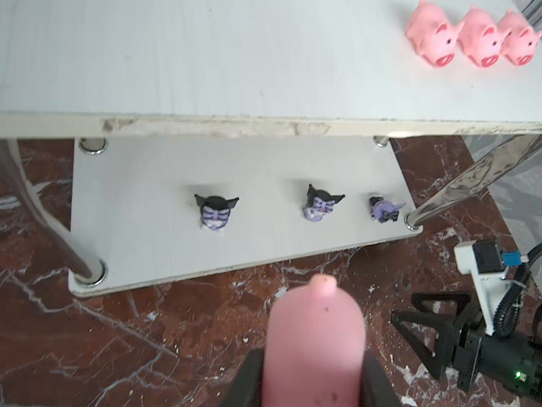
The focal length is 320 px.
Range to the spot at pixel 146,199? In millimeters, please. Its depth is about 439 millimeters.
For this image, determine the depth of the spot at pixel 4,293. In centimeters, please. The spot at pixel 4,293 sits about 42.6 centimeters away.
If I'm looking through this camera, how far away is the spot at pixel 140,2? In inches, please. Approximately 7.2 inches.
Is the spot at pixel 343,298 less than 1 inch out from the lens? No.
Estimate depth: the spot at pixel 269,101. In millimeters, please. The depth is 177 millimeters.
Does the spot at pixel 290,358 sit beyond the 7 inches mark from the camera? No.
